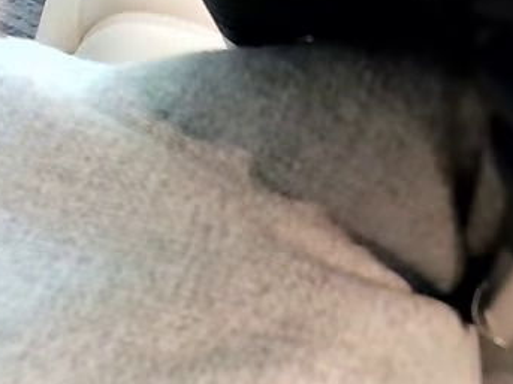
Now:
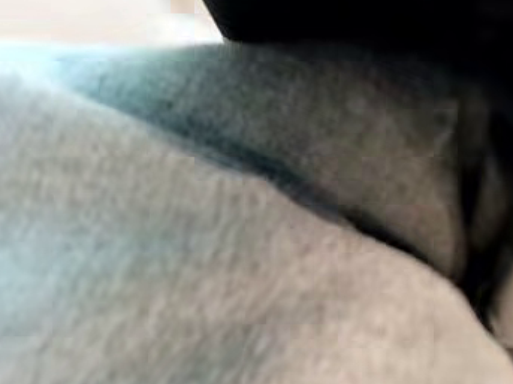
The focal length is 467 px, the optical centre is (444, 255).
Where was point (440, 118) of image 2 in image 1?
moved
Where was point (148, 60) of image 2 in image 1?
moved
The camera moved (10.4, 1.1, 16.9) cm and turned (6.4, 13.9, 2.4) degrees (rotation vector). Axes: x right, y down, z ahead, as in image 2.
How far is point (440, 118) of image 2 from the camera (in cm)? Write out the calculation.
Match in image 1: it moved, so can't triangulate
Depth ≈ 6.7 cm
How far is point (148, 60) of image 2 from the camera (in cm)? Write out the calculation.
Match in image 1: it moved, so can't triangulate
Depth ≈ 6.8 cm
